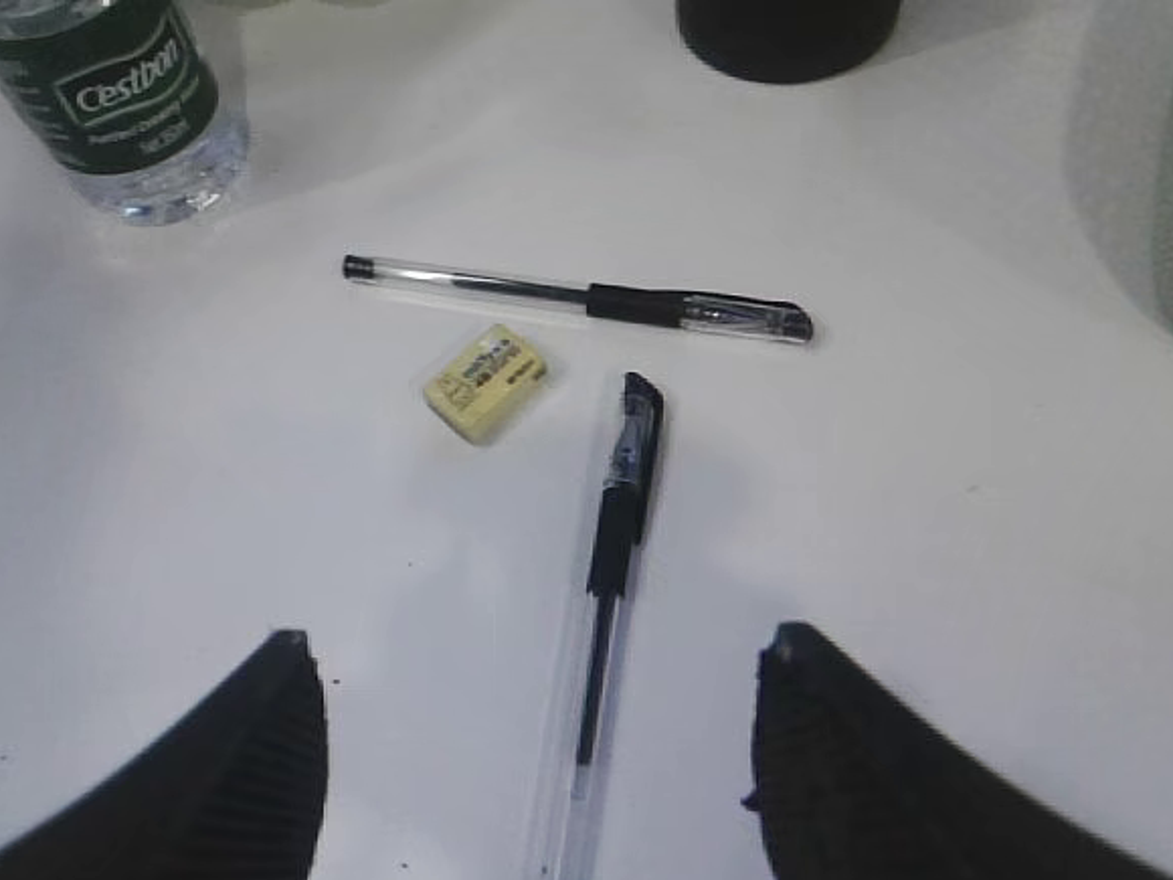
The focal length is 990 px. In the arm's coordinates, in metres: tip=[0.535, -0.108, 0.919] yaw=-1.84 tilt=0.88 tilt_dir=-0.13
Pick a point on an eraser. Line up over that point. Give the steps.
Eraser: at (484, 383)
Going straight down, the gripper lands at: (620, 783)
Error right in the image ≈ -0.033 m
Error up in the image ≈ 0.112 m
Image right, in the arm's axes = (cos(yaw), sin(yaw)) = (cos(-1.84), sin(-1.84)) = (-0.266, -0.964)
Image up, in the arm's axes = (-sin(yaw), cos(yaw)) = (0.964, -0.266)
Move = error right × image right + error up × image up = -0.033 × (-0.266, -0.964) + 0.112 × (0.964, -0.266) = (0.117, 0.002) m
New position = tip + move = (0.535, -0.108) + (0.117, 0.002) = (0.652, -0.106) m
Distance to move = √(0.117² + 0.002²) = 0.117 m
Already lined up (within 0.02 m)? 0.117 ≥ 0.02, so no
